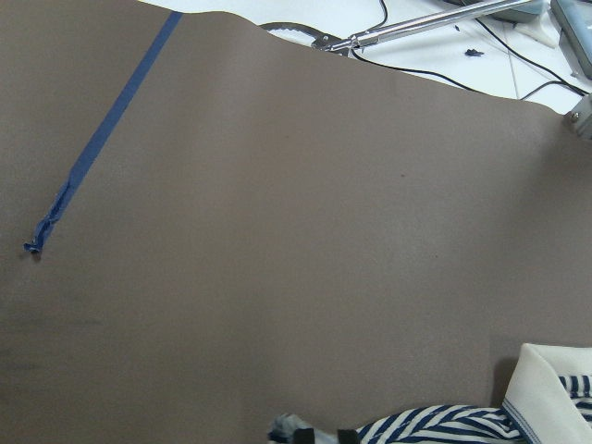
Can you tell if the spot at column 178, row 205 is more than 10 cm away from the camera?
Answer:
yep
In this picture, how far from the camera is the spot at column 25, row 230?
Answer:
Maybe 24.4 cm.
Distance from camera to the spot at column 341, row 30: does it exceed 90 cm?
Answer:
nope
What distance is the spot at column 179, row 302 from the camera at?
Answer:
Roughly 23.8 cm from the viewpoint.
